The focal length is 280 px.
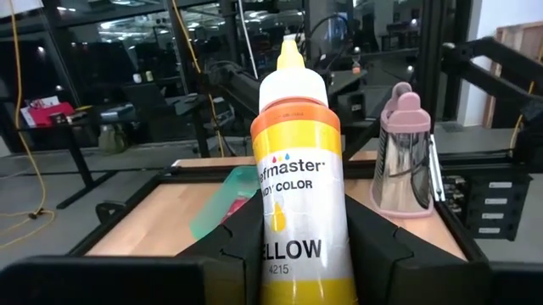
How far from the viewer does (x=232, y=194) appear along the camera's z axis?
686 millimetres

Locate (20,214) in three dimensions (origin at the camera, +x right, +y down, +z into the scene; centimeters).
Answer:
(-237.5, 55.8, 254.9)

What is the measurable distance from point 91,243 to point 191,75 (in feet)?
9.98

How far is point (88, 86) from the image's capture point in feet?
12.11

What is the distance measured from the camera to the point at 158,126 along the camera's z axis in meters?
3.77

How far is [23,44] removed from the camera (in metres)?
3.45

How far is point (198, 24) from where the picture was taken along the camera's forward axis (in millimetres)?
3266

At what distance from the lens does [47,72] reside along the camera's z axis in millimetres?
3543

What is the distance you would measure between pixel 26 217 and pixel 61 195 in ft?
1.21

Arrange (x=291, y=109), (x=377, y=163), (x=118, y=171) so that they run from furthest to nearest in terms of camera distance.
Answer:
(x=118, y=171), (x=377, y=163), (x=291, y=109)

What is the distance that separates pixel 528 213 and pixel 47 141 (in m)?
5.53

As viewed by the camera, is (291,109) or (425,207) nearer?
(291,109)

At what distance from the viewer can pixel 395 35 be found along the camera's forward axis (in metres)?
3.26

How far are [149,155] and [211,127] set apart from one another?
4.318ft

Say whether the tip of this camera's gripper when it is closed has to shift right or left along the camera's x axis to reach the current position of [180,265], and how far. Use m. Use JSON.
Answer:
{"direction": "left", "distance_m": 0.022}

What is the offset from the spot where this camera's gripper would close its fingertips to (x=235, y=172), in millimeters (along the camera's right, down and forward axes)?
(-112, 26, 614)

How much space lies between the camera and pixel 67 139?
8.984 ft

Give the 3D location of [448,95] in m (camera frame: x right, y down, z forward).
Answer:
(2.156, -0.743, 3.368)

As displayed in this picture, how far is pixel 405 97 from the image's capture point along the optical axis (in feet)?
1.64

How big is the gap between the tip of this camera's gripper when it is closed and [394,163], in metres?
0.49

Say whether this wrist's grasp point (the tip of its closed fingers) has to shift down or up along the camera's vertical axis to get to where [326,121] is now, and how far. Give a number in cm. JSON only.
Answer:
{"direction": "up", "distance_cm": 3.0}

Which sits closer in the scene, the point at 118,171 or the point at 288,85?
the point at 288,85

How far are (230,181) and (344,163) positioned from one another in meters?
0.29

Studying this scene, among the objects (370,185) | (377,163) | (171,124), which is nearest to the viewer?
(377,163)

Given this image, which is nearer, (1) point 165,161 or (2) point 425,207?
(2) point 425,207

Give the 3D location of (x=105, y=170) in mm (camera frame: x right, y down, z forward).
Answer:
(-2024, 185, 3275)

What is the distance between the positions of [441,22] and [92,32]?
4.18m
